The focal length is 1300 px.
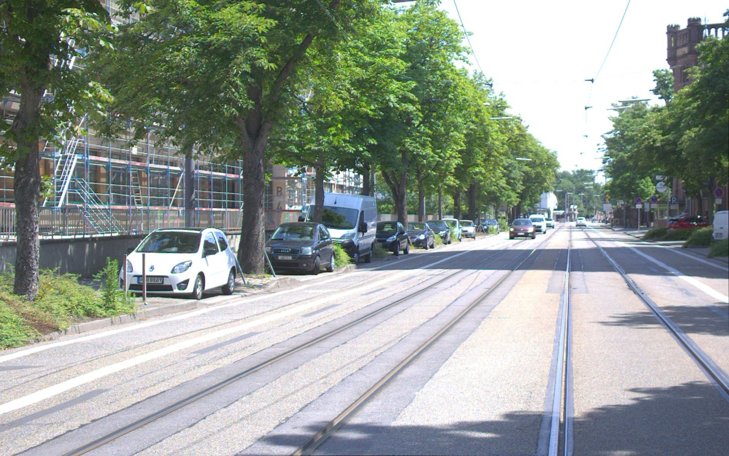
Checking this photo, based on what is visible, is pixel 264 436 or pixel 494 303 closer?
pixel 264 436

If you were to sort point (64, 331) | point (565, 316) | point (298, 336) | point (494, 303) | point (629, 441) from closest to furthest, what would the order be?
point (629, 441)
point (298, 336)
point (64, 331)
point (565, 316)
point (494, 303)

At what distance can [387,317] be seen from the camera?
20.1m

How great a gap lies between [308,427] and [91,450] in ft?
5.53

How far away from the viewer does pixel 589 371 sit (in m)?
12.8

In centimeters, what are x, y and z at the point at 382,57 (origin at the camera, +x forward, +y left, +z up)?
(4374, -67, 552)

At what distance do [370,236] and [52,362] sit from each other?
102 ft

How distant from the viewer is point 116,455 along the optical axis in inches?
333

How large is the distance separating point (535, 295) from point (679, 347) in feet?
33.2

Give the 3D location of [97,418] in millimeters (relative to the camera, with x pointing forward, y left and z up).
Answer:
(10053, 2048, -1500)

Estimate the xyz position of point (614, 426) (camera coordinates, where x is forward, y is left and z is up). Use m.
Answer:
(9.64, -1.87, -1.50)

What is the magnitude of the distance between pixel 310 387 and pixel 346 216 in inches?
1370

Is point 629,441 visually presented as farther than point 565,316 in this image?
No

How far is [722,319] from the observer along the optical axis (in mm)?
19734

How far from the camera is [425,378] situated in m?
12.4

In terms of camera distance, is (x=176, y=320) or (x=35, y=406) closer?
(x=35, y=406)

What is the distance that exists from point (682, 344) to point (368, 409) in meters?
6.31

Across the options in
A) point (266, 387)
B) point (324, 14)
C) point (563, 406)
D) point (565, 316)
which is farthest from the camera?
point (324, 14)

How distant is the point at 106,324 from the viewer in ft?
65.3

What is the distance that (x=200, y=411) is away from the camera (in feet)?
33.9

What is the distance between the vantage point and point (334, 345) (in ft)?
51.4

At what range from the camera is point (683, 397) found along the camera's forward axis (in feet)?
36.5

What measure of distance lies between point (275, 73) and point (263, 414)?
73.7 feet
